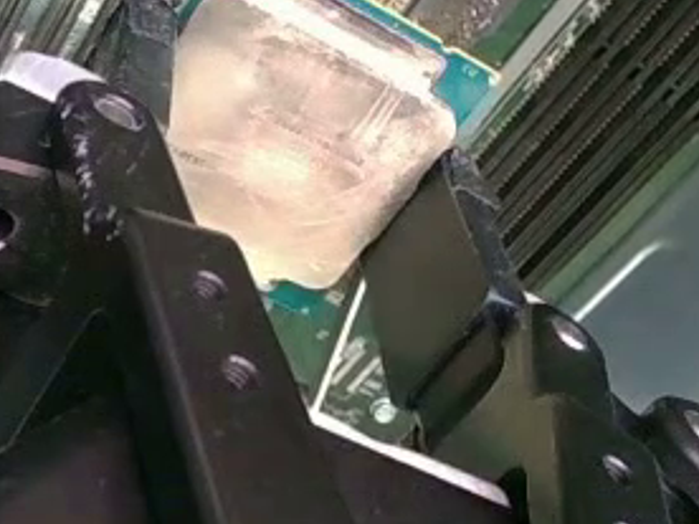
Which lies at a shorter distance from the camera: the cpu at pixel (305, 127) or the spot at pixel (51, 403)? Format: JSON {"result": "spot at pixel (51, 403)"}
Compared with the spot at pixel (168, 77), is the spot at pixel (543, 180) farther from the camera? Format: JSON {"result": true}
How much further from the lens than the spot at pixel (168, 505) is the spot at pixel (282, 36) (millimetres)? A rough figure will do. Format: JSON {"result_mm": 65}
In this picture, how far from the camera is the spot at pixel (122, 130) (millimetres)? A rough figure will do. Format: JSON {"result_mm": 108}
Give me the range from the camera to the spot at pixel (690, 94). In millimetres, please. A rough figure will do. Format: JSON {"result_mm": 236}
Report the point-to-point distance between the spot at pixel (168, 77) and the cpu at pixel (305, 127). In millimetres, please. A rough figure will do. Format: JSON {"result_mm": 23}
